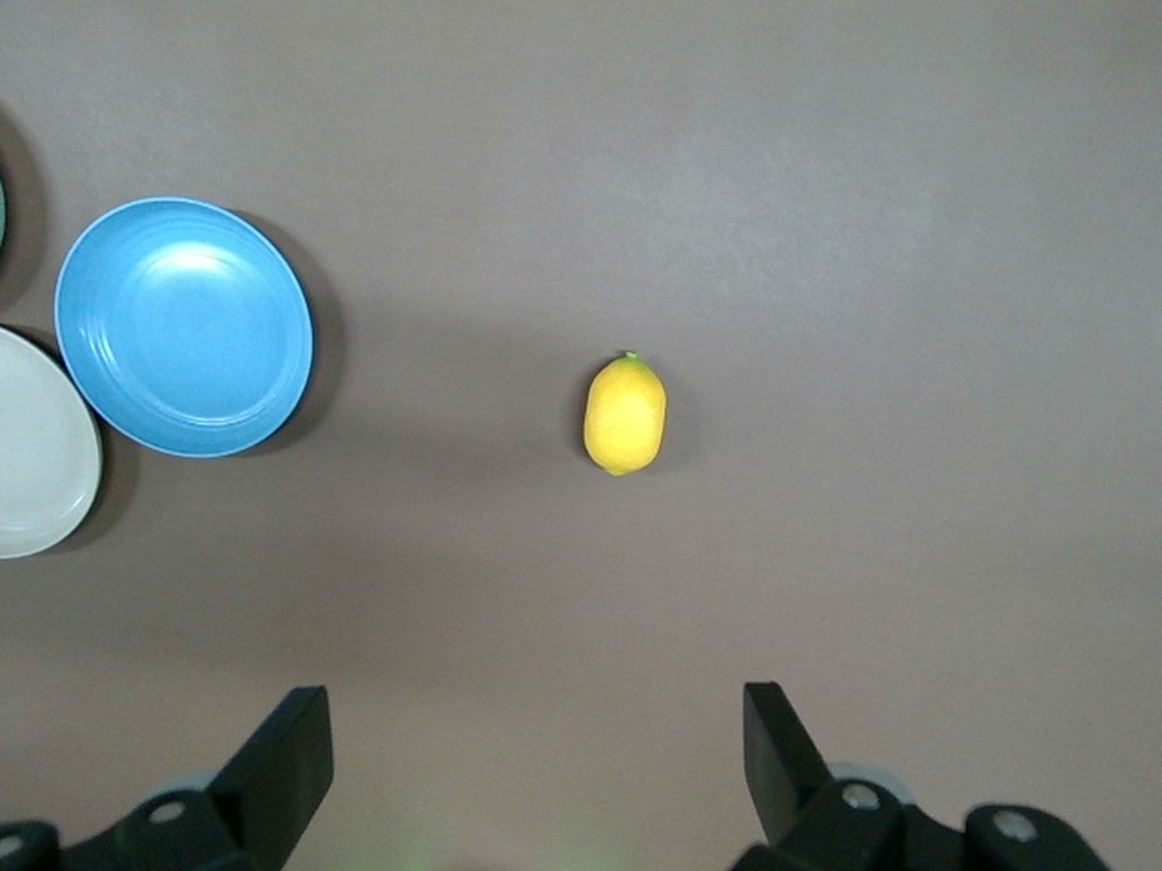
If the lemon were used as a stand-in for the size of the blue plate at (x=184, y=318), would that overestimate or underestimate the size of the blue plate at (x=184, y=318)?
underestimate
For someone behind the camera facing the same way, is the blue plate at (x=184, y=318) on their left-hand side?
yes
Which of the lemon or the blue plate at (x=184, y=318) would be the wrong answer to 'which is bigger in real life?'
the lemon
